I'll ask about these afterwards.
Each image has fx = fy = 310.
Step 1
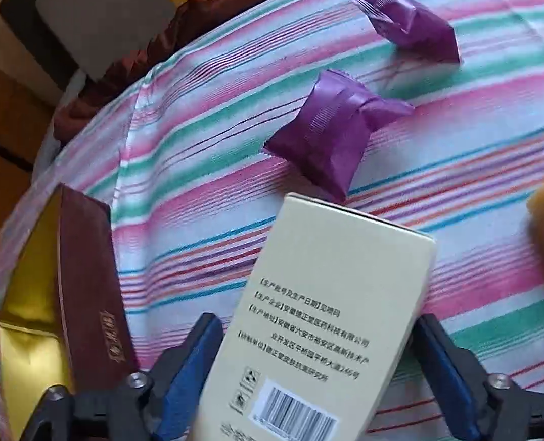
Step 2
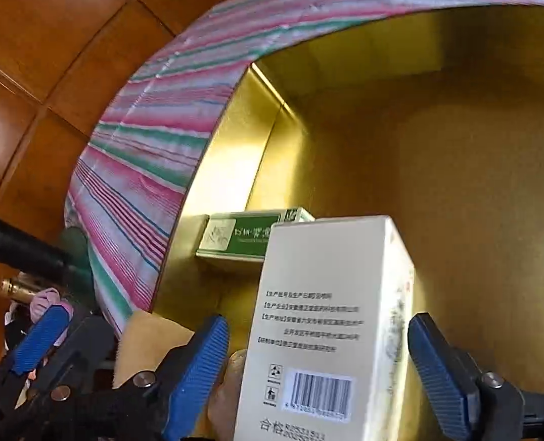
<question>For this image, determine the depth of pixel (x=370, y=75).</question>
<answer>It's about 21.1 cm away.</answer>
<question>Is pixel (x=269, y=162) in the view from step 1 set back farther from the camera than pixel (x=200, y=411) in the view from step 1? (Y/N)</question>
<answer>Y.</answer>
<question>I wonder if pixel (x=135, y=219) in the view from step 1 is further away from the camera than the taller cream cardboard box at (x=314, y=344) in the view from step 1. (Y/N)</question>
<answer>Y.</answer>
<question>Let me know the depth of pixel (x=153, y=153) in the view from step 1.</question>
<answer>25.8 cm or so.</answer>
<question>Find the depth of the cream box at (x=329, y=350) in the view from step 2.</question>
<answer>Its depth is about 9.2 cm.</answer>
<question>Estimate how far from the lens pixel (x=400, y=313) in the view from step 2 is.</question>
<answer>Roughly 10.3 cm.</answer>
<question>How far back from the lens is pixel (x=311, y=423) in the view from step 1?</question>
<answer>Somewhere near 8.0 cm.</answer>
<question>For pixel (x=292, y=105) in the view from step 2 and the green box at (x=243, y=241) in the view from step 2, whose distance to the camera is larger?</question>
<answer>Pixel (x=292, y=105) in the view from step 2 lies farther out.</answer>
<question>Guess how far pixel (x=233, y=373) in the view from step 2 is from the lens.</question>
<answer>The depth is 13.7 cm.</answer>
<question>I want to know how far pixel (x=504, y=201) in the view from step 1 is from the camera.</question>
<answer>Close to 11.1 cm.</answer>
